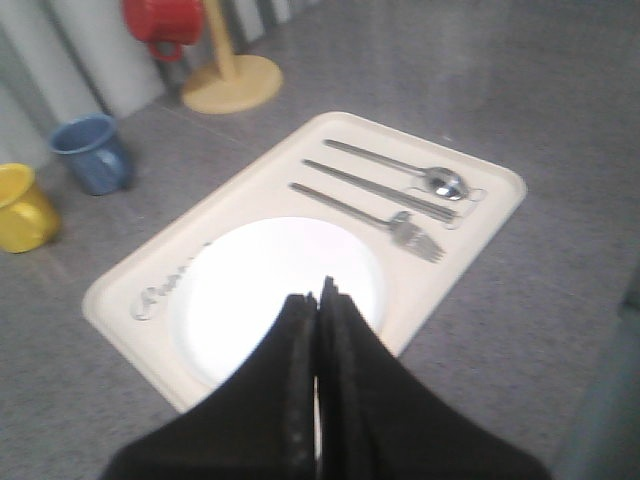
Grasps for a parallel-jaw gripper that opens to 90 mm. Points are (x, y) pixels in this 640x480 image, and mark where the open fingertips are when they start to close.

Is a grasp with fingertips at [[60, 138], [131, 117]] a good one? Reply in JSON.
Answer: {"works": false, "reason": "misses"}

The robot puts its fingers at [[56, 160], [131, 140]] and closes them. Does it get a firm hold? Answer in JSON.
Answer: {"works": true}

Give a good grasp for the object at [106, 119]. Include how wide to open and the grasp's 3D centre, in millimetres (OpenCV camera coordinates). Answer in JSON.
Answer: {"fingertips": [[54, 170], [130, 138]], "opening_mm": 90, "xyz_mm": [-263, -74, 573]}

